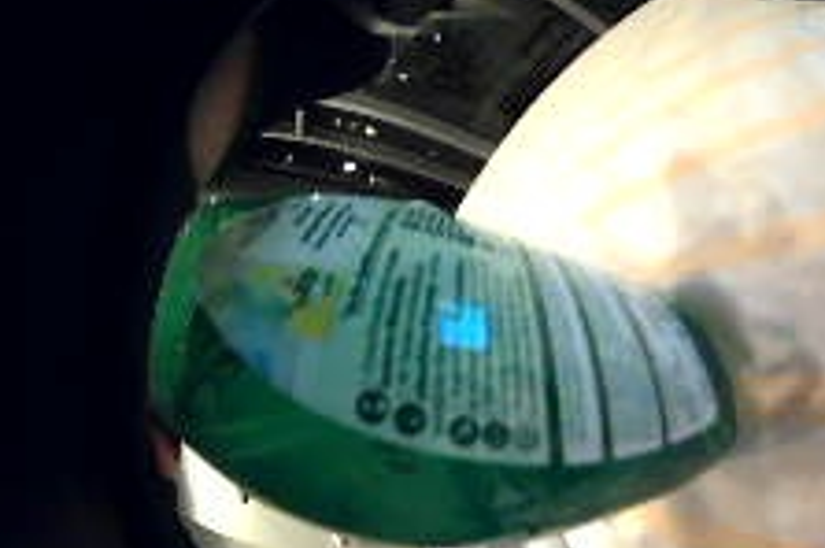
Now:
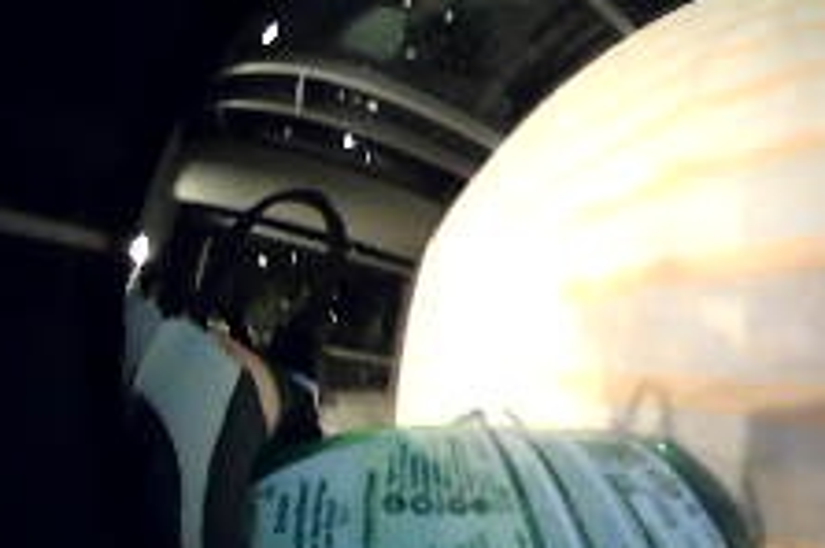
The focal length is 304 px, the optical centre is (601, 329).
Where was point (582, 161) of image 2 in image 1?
[557, 141]
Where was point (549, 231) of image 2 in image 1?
[533, 201]
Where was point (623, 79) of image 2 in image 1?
[587, 73]
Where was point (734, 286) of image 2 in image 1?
[662, 192]
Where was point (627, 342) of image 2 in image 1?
[589, 259]
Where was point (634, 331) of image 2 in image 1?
[594, 249]
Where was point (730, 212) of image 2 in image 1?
[658, 144]
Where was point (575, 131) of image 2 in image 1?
[552, 121]
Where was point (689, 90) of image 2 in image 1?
[633, 69]
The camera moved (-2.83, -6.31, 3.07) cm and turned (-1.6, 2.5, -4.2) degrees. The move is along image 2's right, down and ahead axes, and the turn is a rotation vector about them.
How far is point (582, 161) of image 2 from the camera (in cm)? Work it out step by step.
Match in image 1: (557, 141)
Lens distortion: too large to triangulate
Depth: about 25.6 cm
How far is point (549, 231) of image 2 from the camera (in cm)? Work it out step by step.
Match in image 1: (533, 201)
Lens distortion: too large to triangulate
Depth: about 27.0 cm
